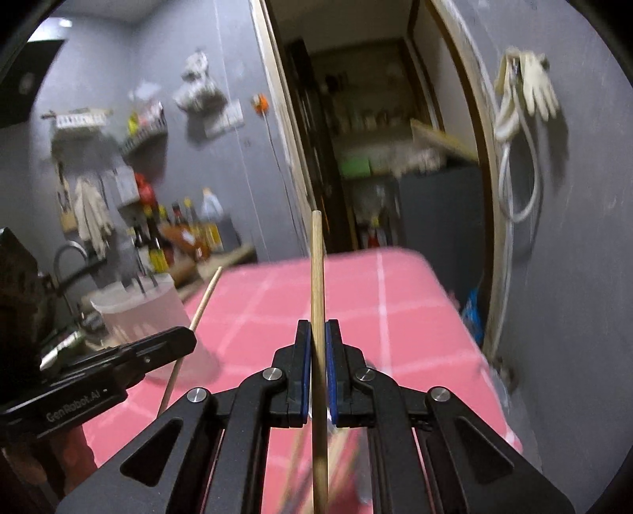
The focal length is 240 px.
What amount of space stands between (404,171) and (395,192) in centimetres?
14.7

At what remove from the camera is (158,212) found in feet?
3.112

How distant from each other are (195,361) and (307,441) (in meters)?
0.166

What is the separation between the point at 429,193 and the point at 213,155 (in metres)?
0.966

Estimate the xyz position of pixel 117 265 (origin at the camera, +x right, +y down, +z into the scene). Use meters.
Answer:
(-0.839, 0.006, 0.788)

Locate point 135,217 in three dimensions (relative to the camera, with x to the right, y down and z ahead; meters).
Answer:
(-0.751, -0.198, 0.811)

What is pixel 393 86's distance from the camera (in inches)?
62.07

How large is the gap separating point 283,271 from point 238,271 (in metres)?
0.155

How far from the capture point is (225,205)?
0.887 metres

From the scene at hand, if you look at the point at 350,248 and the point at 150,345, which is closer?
the point at 150,345

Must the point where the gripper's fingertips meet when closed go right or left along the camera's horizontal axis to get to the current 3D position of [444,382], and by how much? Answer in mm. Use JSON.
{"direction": "right", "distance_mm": 121}

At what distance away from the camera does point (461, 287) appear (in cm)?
114.6

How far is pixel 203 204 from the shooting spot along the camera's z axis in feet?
2.984

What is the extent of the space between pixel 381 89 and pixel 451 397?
7.364 feet

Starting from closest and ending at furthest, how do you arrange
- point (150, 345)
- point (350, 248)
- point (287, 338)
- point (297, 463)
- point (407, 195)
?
1. point (150, 345)
2. point (297, 463)
3. point (287, 338)
4. point (407, 195)
5. point (350, 248)

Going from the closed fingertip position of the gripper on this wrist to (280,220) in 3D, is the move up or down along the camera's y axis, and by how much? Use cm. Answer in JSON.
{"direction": "up", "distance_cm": 19.5}

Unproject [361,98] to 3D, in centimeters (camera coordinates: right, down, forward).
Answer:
(39.9, -141.2, 169.5)

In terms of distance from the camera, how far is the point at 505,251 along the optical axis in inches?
27.35

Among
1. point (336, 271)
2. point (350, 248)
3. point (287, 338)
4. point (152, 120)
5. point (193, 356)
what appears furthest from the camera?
point (350, 248)

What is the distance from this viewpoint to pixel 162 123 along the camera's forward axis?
0.779 meters

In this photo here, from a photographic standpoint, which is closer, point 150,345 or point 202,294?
point 150,345

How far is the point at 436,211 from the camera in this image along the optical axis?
1053 mm

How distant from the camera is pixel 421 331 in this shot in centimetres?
25.8

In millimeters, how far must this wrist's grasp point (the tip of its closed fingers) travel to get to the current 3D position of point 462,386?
159

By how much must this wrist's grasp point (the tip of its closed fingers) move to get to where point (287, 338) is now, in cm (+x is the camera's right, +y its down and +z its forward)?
(-3.7, 6.2, 18.1)

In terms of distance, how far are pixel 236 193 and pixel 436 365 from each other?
2.813 ft

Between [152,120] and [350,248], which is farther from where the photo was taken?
[350,248]
